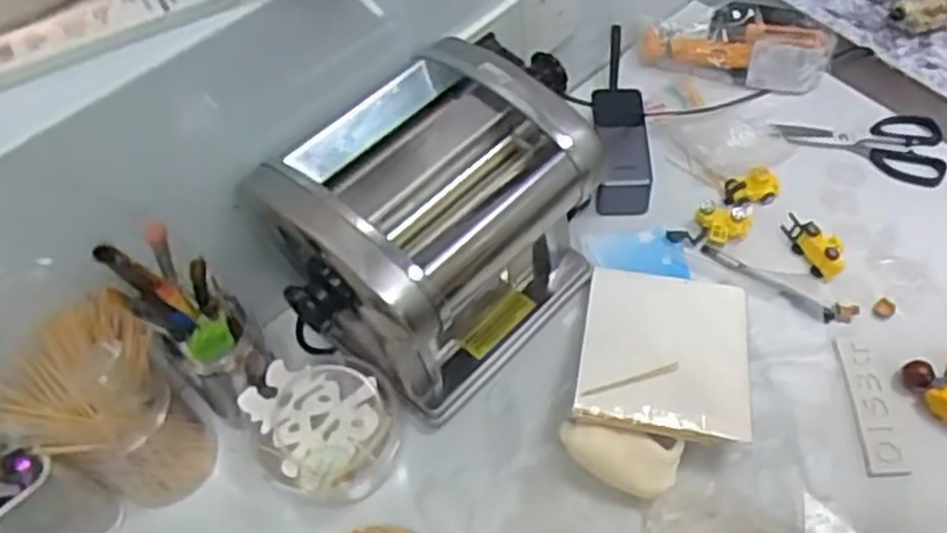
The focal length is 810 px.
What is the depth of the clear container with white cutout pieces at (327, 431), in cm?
65.8
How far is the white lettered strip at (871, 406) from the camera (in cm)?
71.5
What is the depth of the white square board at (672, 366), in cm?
71.2
